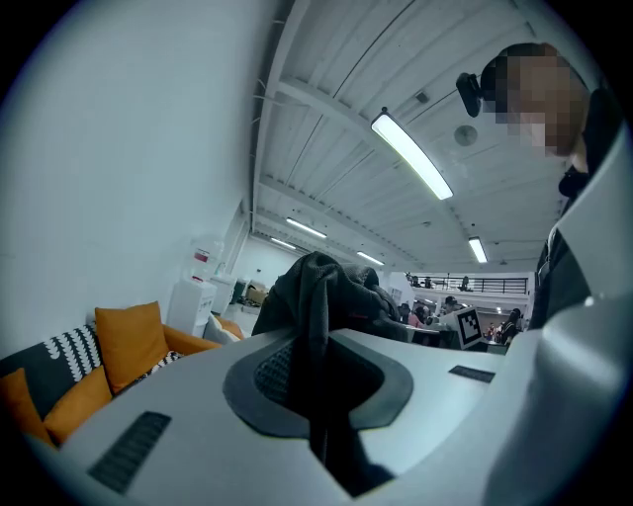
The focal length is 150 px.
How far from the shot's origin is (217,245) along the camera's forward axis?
1.345 metres

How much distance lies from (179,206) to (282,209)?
125.52 inches

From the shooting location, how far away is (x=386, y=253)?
429.2cm

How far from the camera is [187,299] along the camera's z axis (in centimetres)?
113.1

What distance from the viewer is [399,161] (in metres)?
1.338

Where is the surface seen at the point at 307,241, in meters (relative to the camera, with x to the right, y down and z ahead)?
(-0.167, -0.387, 4.894)

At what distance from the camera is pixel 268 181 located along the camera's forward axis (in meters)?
2.670

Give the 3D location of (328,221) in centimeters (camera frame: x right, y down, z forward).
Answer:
(43.3, -82.1, 382.0)

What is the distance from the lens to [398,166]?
1.400 m

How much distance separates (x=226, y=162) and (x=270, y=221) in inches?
124.33

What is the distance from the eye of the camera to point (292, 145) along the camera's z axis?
5.947ft

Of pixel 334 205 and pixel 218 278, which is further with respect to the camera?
pixel 334 205

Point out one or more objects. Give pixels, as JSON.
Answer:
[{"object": "strap", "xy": [318, 365]}]

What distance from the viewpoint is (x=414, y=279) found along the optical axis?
4.837m

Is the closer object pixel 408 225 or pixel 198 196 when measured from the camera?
pixel 198 196

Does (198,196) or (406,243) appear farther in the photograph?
(406,243)

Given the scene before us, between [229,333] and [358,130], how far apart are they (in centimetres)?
241.3

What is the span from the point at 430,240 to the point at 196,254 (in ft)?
13.816
